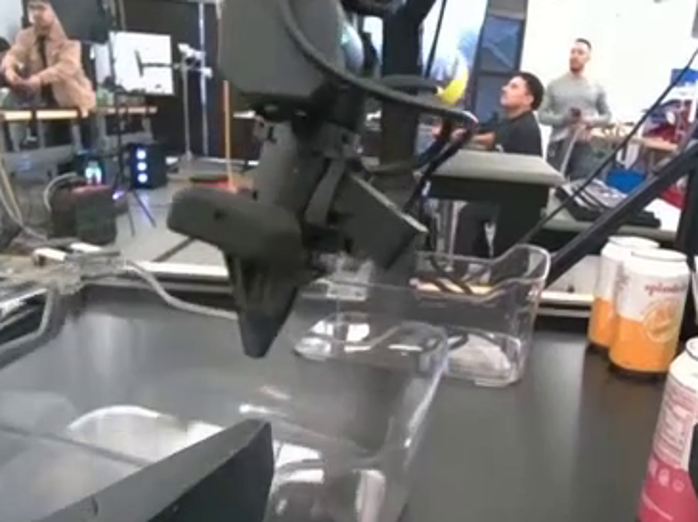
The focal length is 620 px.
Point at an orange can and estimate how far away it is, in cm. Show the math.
Pixel: (654, 276)
Opposite edges: (636, 371), (659, 251)
Size in pixels = √((659 - 636)² + (371 - 251)²) = 122 px
Real size ≈ 12.9 cm
Depth = focal length × real size / size in pixels = 620 × 12.9 / 122 = 65.6 cm
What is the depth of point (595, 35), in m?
3.73
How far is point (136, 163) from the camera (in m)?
3.81
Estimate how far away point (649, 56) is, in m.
3.73
